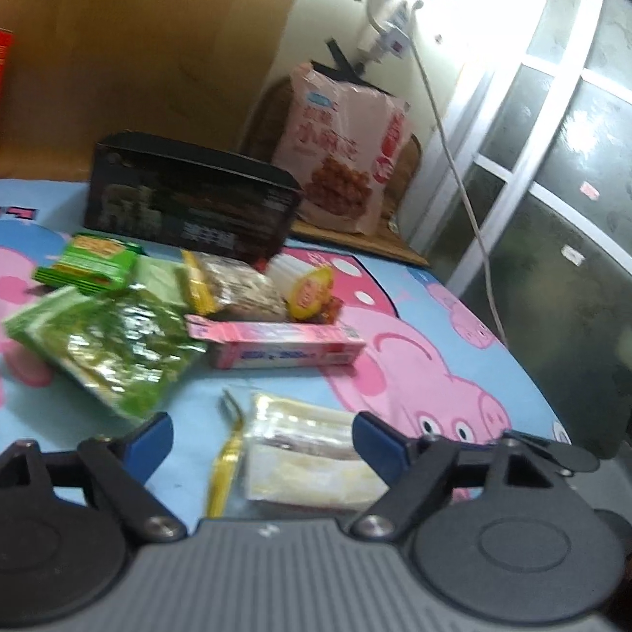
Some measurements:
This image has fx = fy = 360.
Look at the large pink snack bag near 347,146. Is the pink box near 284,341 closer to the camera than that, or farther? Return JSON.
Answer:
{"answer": "closer"}
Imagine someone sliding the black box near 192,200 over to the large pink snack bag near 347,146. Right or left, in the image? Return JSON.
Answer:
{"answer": "right"}
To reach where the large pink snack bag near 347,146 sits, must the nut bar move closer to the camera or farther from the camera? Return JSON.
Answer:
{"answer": "farther"}
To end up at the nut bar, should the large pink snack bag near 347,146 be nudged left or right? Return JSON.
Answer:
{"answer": "left"}
